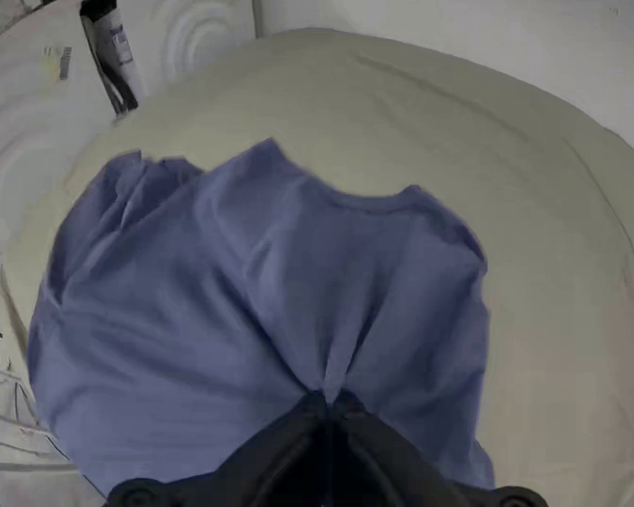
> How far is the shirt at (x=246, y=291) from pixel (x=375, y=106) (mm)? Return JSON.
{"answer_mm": 299}
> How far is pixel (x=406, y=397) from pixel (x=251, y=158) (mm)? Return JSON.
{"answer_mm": 234}
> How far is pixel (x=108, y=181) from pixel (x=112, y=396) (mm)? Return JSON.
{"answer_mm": 236}
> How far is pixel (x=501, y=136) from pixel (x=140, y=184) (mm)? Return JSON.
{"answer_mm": 439}
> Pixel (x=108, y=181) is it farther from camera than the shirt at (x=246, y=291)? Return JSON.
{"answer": true}
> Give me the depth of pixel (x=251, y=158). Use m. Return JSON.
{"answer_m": 0.243}
